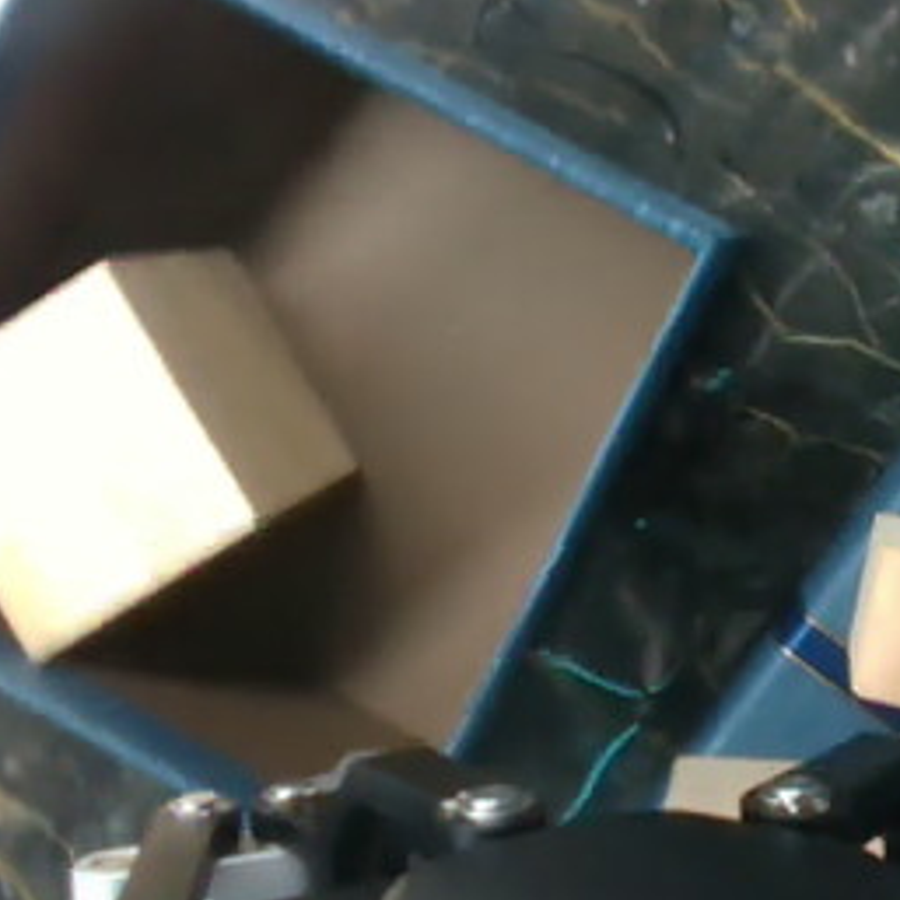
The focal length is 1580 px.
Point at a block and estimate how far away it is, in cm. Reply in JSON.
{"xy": [120, 435], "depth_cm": 32.0}
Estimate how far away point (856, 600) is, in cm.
33.2
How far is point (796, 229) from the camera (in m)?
0.361
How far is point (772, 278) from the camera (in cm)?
36.3
